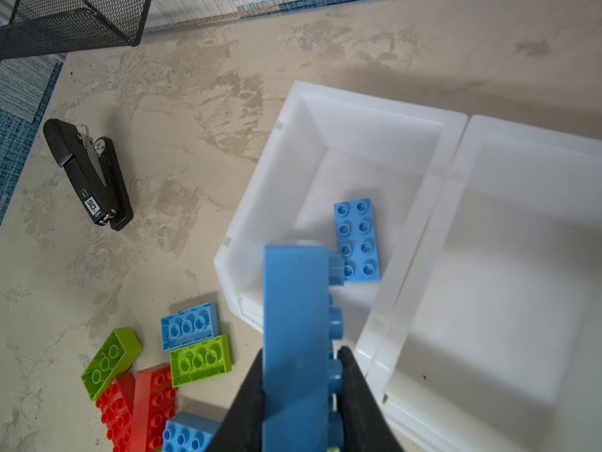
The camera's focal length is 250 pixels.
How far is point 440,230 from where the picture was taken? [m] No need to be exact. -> roughly 0.14 m
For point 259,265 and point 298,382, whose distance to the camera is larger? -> point 259,265
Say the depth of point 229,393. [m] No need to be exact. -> roughly 0.24 m
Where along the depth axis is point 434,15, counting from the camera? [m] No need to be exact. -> roughly 0.25 m
